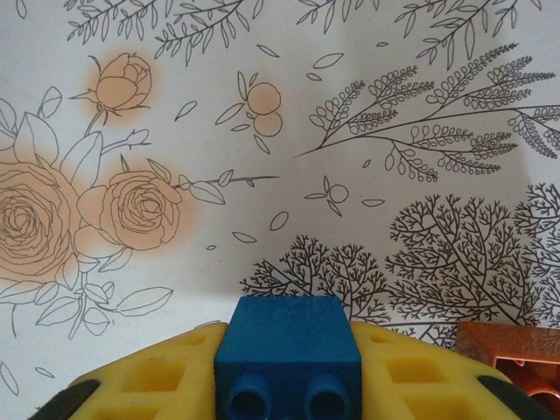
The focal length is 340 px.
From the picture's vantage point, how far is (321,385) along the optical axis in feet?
0.218

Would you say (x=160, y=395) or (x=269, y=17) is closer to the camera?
(x=160, y=395)

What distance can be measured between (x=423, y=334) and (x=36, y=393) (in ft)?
0.443

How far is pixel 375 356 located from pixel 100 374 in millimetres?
55

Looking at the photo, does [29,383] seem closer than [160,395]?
No

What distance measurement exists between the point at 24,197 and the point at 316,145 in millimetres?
98

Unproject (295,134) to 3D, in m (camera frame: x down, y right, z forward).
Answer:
(-0.023, 0.004, 0.104)

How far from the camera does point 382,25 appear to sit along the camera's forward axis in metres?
0.099

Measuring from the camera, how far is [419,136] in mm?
102

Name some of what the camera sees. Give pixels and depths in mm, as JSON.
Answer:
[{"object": "blue brick", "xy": [286, 351], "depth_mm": 73}, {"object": "orange-brown brick", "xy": [513, 358], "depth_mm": 84}]

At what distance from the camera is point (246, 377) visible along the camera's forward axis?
0.069m

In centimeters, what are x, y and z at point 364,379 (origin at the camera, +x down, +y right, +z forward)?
(3.6, 1.7, 7.1)

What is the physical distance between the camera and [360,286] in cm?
10.8

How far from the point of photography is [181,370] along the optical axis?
68mm

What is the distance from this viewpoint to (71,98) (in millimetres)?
108

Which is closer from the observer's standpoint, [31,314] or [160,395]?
[160,395]

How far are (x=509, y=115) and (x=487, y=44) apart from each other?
2.2 centimetres

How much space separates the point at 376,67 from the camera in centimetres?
10.1
